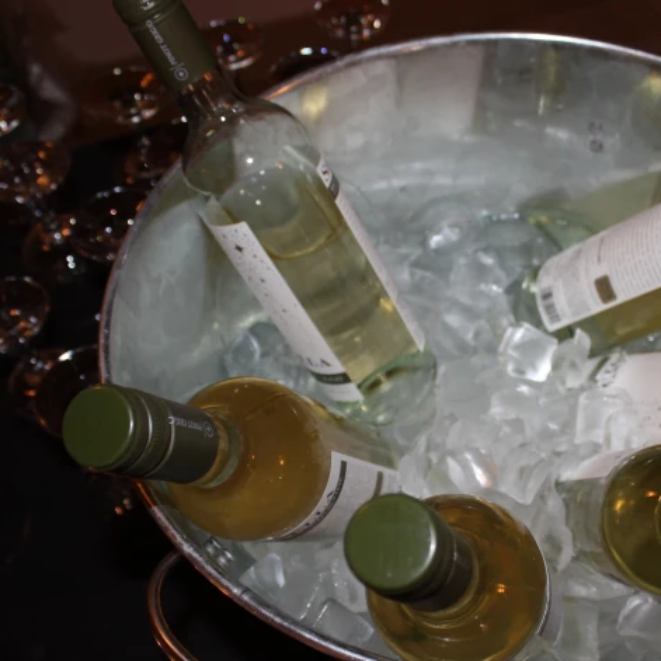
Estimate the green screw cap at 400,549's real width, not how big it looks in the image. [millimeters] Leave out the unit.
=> 35
